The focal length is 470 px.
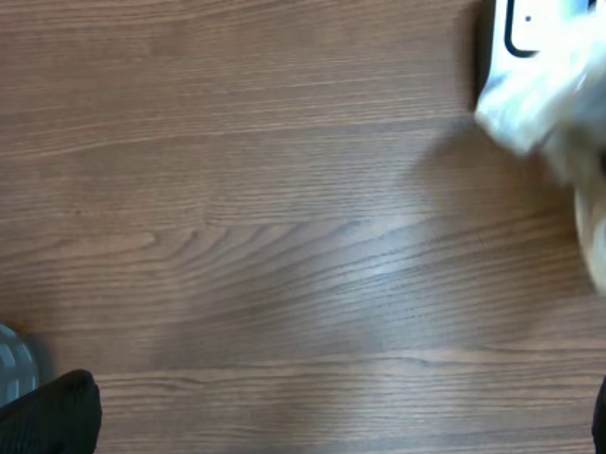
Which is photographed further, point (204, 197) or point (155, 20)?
point (155, 20)

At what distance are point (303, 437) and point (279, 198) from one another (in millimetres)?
211

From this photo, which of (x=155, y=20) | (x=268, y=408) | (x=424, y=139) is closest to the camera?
(x=268, y=408)

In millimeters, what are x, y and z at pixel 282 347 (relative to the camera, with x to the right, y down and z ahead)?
(-17, 106, 415)

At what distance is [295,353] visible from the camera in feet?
1.35

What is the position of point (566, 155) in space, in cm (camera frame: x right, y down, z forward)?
(17.9, -4.9, 30.5)

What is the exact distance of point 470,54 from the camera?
0.44m

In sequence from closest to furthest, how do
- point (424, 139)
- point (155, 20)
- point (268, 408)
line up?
point (268, 408)
point (424, 139)
point (155, 20)

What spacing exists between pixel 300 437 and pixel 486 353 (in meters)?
0.18

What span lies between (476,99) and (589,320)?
22.8 cm

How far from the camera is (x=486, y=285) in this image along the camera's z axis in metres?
0.41

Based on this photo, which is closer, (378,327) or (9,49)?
(378,327)

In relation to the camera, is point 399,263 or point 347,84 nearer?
point 399,263

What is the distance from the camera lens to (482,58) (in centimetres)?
42.2

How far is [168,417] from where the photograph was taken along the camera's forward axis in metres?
0.41

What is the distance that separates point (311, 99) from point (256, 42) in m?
0.08

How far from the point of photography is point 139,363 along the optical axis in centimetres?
42.2

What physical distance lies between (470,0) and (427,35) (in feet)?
0.19

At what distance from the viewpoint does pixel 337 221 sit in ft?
1.41

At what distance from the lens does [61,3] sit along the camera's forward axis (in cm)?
48.5

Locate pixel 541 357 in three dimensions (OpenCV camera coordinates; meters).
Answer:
(0.210, 0.115, 0.395)

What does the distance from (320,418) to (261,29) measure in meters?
0.37

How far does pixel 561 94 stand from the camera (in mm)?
295
